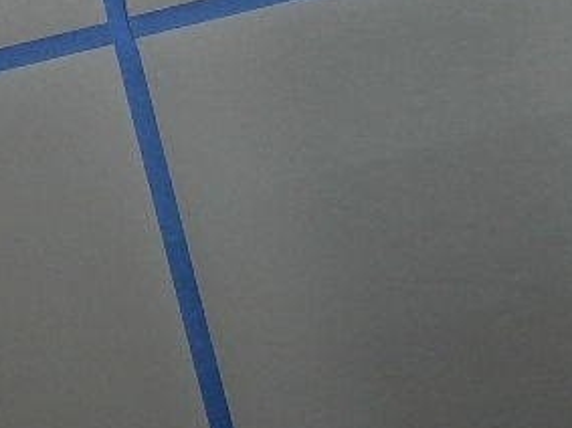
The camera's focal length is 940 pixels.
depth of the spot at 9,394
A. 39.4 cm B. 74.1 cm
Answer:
A
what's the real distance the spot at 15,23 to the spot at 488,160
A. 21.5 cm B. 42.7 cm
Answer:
A
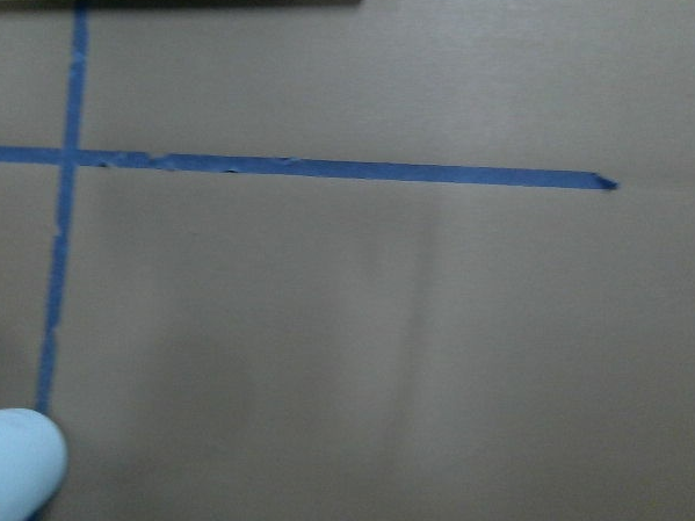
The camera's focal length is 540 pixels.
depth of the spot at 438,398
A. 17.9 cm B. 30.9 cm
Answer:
B
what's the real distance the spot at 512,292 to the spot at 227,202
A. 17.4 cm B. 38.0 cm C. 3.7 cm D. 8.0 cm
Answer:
A
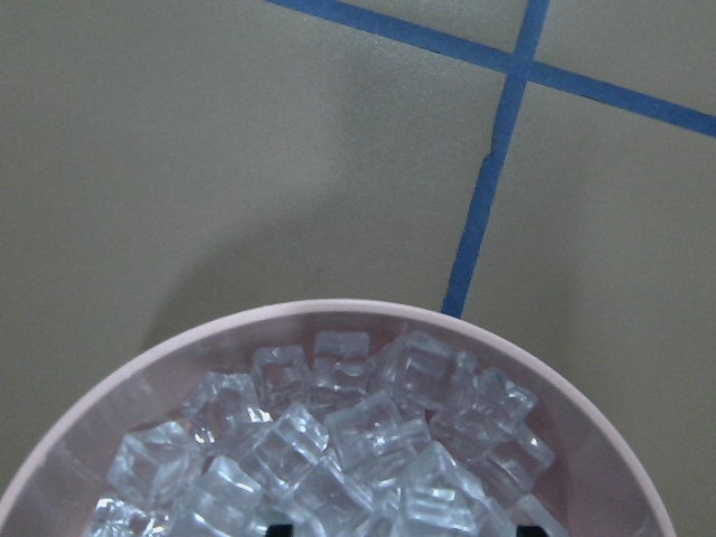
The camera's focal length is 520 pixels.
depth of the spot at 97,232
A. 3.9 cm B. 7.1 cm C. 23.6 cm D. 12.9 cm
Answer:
C
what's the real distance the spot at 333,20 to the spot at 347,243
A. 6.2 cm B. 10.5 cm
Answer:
B
